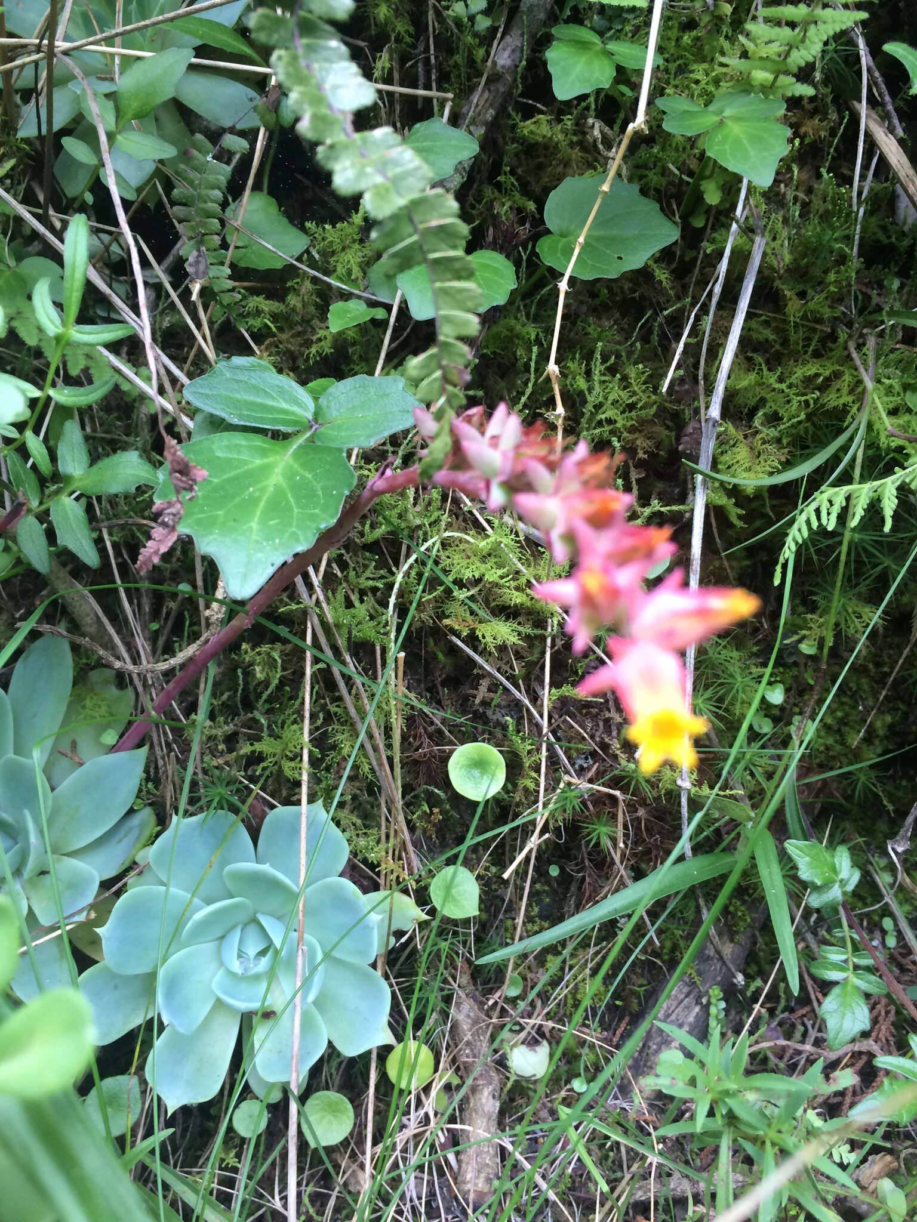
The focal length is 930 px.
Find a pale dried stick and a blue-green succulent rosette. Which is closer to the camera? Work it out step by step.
Pale dried stick: pixel (708, 460), depth: about 32.5 cm
Blue-green succulent rosette: pixel (241, 954), depth: about 29.1 cm
Depths: 29.1 < 32.5
Answer: blue-green succulent rosette
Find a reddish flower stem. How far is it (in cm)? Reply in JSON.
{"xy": [270, 594], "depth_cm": 26.8}
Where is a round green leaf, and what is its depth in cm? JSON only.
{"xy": [259, 501], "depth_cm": 24.6}
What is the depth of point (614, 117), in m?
0.344
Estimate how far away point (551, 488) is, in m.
0.177
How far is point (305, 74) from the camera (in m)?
0.172
